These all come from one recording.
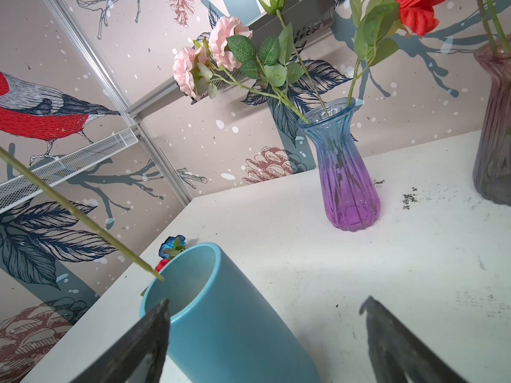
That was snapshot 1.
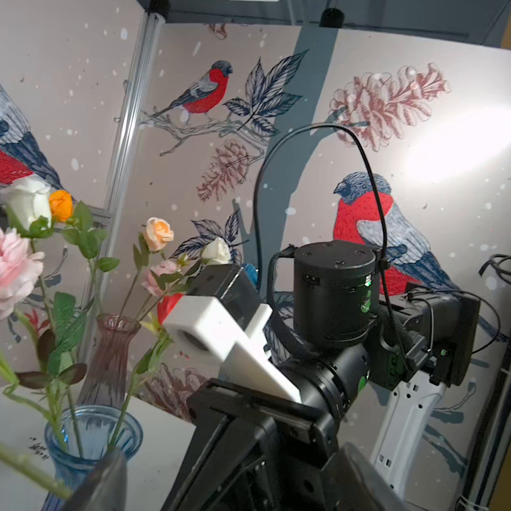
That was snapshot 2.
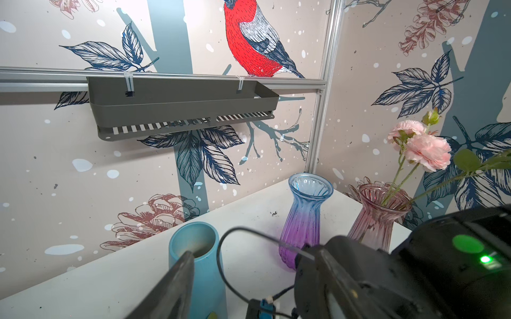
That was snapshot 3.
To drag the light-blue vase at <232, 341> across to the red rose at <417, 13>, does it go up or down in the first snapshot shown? up
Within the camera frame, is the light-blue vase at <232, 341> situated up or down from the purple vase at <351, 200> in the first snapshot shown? down
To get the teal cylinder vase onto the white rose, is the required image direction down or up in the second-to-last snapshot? up
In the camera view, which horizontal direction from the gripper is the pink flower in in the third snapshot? right
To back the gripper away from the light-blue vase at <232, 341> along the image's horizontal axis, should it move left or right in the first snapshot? right
